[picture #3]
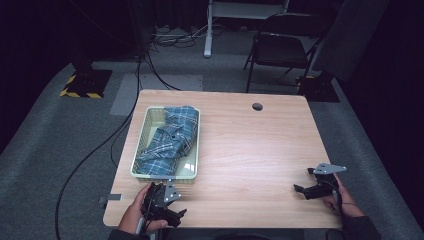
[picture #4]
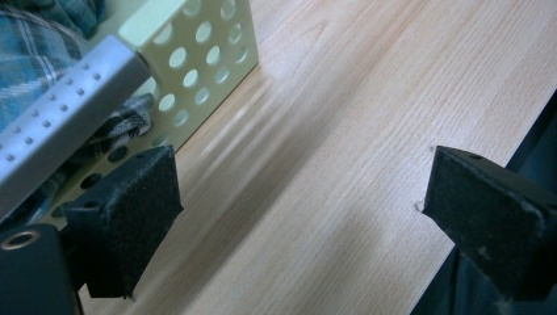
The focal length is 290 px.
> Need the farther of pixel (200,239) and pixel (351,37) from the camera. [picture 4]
Pixel (351,37)
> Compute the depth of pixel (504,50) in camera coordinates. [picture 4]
16.2 centimetres
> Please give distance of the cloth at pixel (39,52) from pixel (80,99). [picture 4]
6.0 centimetres
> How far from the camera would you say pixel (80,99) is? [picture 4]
7.7 centimetres
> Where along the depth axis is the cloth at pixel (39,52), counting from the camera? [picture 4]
11.2 centimetres
